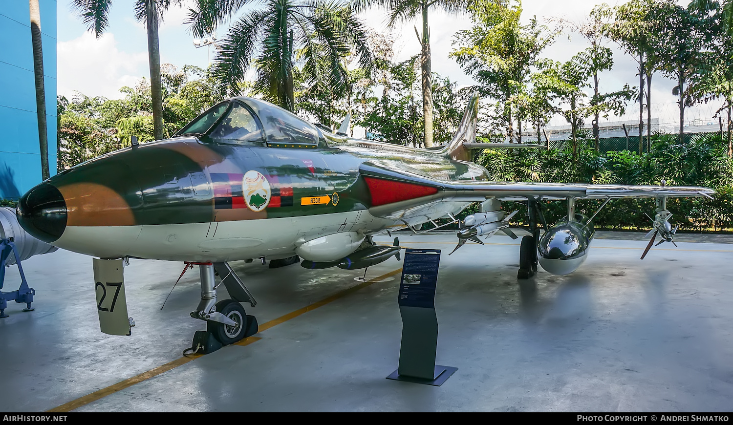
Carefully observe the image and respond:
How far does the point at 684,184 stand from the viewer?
620 inches

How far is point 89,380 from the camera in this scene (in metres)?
4.85

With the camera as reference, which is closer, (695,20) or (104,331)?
(104,331)

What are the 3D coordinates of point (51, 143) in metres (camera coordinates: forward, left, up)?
(20.73, 13.17, 2.87)

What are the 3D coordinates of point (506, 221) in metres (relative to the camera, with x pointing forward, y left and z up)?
(9.25, -2.61, -0.16)

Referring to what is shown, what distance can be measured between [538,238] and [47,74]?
21.0 meters

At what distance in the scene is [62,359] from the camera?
5.48 metres

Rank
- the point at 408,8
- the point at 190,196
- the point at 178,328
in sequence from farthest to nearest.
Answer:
the point at 408,8 → the point at 178,328 → the point at 190,196

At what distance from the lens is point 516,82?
63.9ft

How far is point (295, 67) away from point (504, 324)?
13.5m

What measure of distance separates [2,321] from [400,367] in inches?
237

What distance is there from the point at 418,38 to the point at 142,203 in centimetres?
1645

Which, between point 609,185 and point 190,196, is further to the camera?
point 609,185

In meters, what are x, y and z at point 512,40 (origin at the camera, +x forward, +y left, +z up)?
(19.75, -5.81, 6.86)

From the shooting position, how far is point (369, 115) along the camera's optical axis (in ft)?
77.6

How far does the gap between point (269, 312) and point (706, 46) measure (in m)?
20.3

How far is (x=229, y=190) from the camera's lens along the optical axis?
5.02m

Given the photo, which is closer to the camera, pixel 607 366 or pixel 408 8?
pixel 607 366

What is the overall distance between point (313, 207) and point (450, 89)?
19044 mm

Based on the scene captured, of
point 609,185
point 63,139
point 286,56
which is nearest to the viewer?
point 609,185

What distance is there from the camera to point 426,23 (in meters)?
17.6

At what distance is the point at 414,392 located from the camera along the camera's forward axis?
14.1 feet

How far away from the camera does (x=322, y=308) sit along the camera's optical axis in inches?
293
